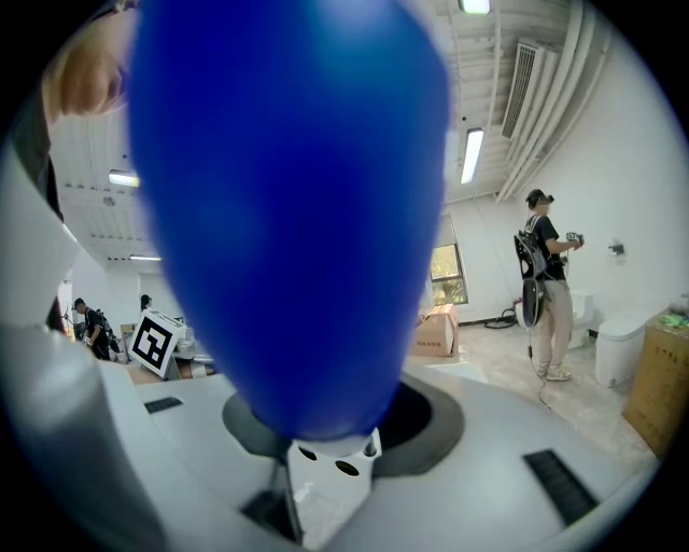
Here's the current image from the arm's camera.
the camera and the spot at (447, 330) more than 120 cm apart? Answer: Yes
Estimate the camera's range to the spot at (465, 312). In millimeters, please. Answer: Around 3091 mm.
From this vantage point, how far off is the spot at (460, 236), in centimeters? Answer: 318.1 cm from the camera.
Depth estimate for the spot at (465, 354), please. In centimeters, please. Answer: 189.9 cm, roughly.
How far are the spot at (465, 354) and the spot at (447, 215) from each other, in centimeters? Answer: ~304.1 cm
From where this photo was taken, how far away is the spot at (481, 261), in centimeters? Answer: The depth is 290.8 cm.
